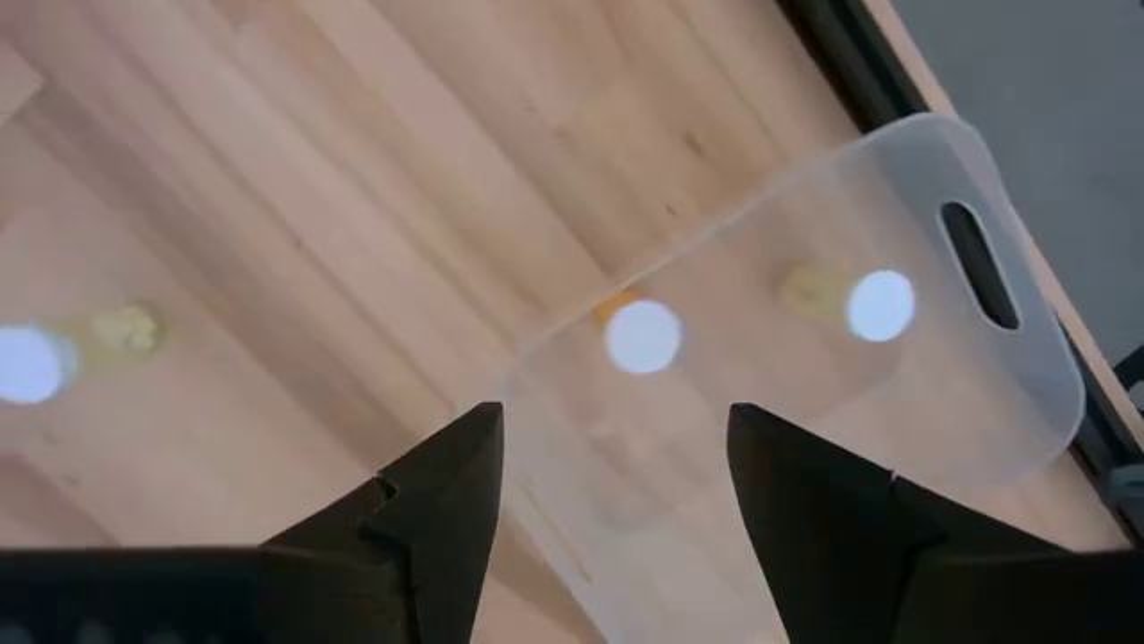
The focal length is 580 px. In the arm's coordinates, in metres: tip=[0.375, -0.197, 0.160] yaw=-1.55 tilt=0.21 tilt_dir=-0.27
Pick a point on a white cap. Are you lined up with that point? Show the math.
White cap: at (38, 356)
Going straight down, the gripper lands at: (572, 309)
Error right in the picture ≈ -0.184 m
Error up in the picture ≈ -0.007 m
Picture right, in the arm's axes = (cos(yaw), sin(yaw)) = (cos(-1.55), sin(-1.55)) = (0.021, -1.000)
Picture up, in the arm's axes = (-sin(yaw), cos(yaw)) = (1.000, 0.021)
Move = error right × picture right + error up × picture up = -0.184 × (0.021, -1.000) + (-0.007) × (1.000, 0.021) = (-0.011, 0.184) m
Goal = tip + move = (0.375, -0.197) + (-0.011, 0.184) = (0.364, -0.013) m
Length of the move = √((-0.011)² + 0.184²) = 0.184 m
Lined up (within 0.02 m)? 0.184 ≥ 0.02, so no
